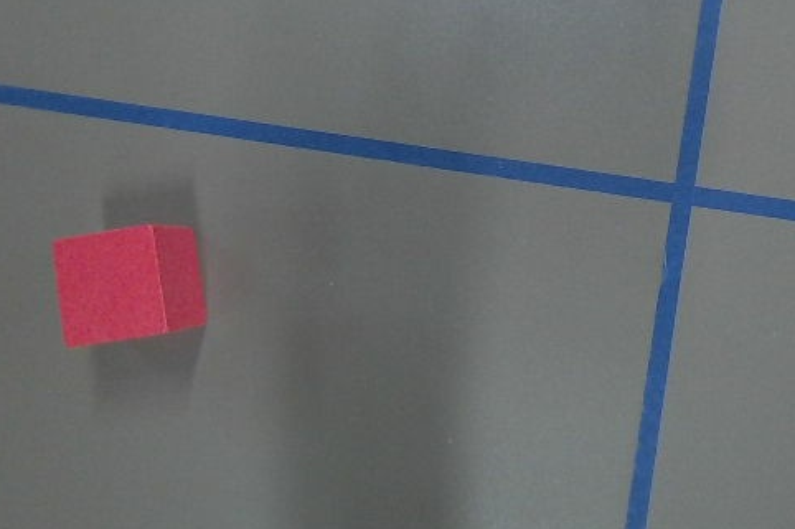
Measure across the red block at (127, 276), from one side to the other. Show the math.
Actual size ≈ 5.0 cm
Opposite edges: (121, 230), (137, 337)
Size in pixels = sqrt((137 - 121)^2 + (337 - 230)^2) = 108 px
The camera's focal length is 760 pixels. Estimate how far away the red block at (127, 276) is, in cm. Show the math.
Distance from the camera = focal length * actual size / size in pixels = 760 * 5.0 / 108 = 35.2 cm
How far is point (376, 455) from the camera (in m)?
0.388
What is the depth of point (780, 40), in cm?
38.6
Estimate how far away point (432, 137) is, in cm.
39.3
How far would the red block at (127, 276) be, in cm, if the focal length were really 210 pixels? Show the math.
Distance from the camera = focal length * actual size / size in pixels = 210 * 5.0 / 108 = 9.7 cm
